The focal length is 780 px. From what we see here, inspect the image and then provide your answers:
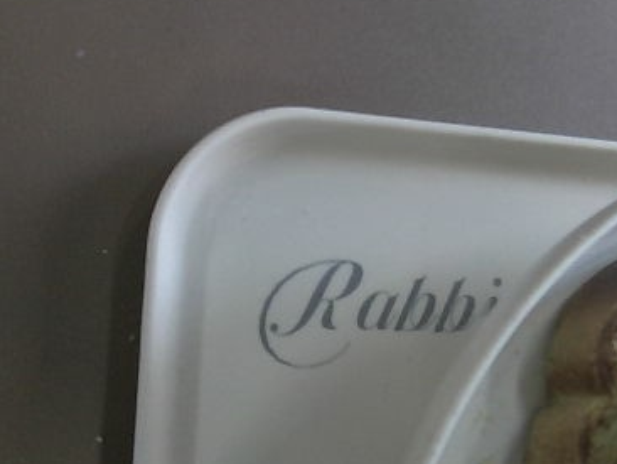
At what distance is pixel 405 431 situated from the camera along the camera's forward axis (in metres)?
0.20

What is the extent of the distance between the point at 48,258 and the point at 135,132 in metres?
0.04

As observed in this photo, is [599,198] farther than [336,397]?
Yes

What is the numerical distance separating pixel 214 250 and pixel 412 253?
0.05 m

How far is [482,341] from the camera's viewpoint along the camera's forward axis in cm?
17.5

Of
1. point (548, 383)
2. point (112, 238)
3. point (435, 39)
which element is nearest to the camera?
point (548, 383)

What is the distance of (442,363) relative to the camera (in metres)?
0.21

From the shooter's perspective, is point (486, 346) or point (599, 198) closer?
point (486, 346)

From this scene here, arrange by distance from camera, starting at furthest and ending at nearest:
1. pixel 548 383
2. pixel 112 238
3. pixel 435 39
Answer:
pixel 435 39 → pixel 112 238 → pixel 548 383

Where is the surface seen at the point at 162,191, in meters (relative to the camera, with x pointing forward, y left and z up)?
(0.180, 0.033, 0.009)

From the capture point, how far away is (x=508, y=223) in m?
0.21

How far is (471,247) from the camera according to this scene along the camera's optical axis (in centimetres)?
21.0

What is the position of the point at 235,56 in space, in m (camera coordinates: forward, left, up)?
(0.196, 0.018, 0.044)

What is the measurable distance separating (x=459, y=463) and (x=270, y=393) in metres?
0.05

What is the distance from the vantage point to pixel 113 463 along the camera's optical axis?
0.611 ft

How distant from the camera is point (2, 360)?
0.18m

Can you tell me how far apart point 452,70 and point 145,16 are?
0.268 feet

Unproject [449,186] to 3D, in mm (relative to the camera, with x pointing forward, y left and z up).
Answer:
(209, -37, 12)

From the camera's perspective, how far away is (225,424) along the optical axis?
191mm

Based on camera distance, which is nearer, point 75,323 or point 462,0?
point 75,323

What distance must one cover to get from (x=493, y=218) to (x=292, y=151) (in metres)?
0.06

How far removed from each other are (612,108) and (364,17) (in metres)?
0.08

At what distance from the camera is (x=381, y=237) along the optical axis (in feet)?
0.67
